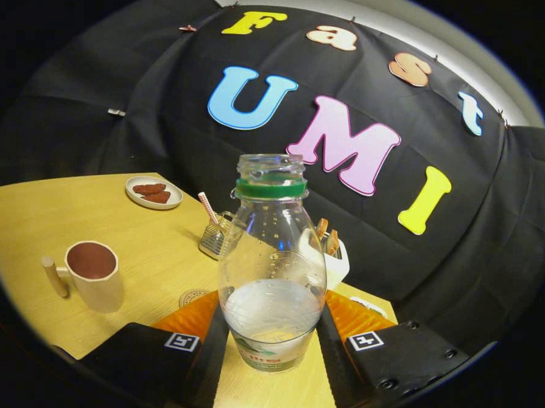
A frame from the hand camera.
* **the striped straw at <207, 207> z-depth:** 41.2 cm
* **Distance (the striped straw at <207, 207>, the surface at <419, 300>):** 100.1 cm
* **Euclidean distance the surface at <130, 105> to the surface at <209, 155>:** 64.2 cm
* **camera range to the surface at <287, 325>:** 8.6 cm
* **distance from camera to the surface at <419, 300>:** 63.4 cm
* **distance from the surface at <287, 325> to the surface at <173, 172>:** 87.7 cm
